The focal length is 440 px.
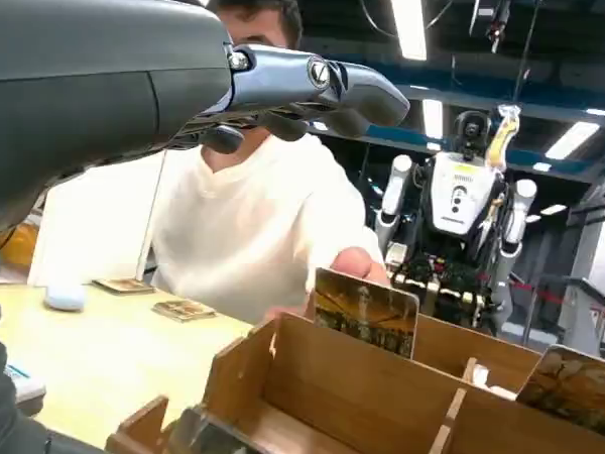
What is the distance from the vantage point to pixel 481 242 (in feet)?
6.587

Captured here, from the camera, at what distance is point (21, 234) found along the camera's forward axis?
0.612m

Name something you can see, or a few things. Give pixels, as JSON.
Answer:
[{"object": "box", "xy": [347, 393]}, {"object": "card", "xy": [365, 310]}]

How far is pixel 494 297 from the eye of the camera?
2.042m

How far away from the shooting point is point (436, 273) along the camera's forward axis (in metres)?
2.077

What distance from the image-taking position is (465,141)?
203.0 cm

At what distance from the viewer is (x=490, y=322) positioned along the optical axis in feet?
6.900

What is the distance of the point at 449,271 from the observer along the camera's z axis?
6.671 ft

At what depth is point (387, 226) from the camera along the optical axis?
2.092 metres
